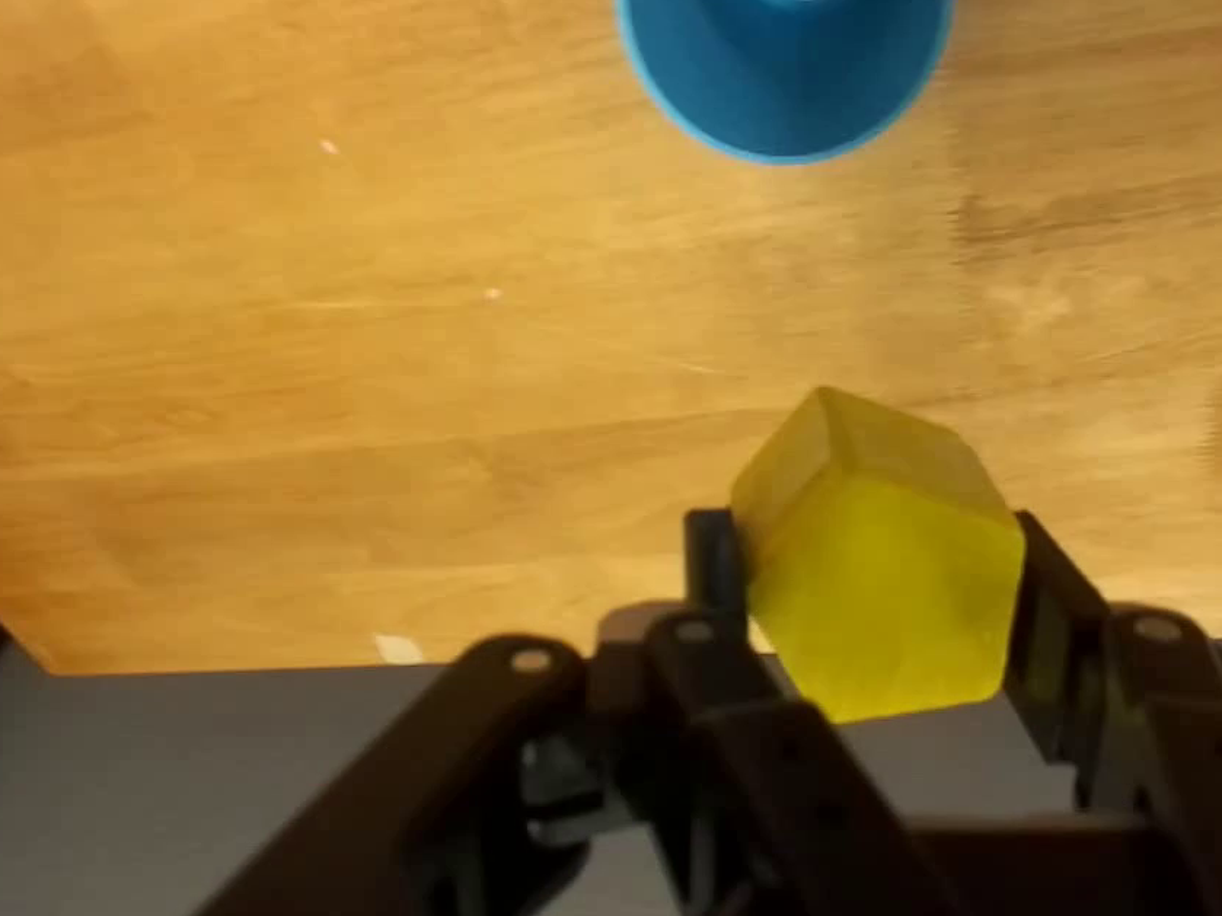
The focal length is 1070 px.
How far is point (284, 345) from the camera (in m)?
0.48
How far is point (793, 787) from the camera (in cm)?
9.1
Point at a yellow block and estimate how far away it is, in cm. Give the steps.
Position in the image: (890, 596)
Opposite edges: (746, 570), (1020, 526)
Span in pixels = √((1020 − 746)² + (570 − 526)²) = 278 px
Real span ≈ 3.8 cm
Depth = focal length × real span / span in pixels = 1070 × 3.8 / 278 = 14.6 cm
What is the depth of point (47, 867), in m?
0.82
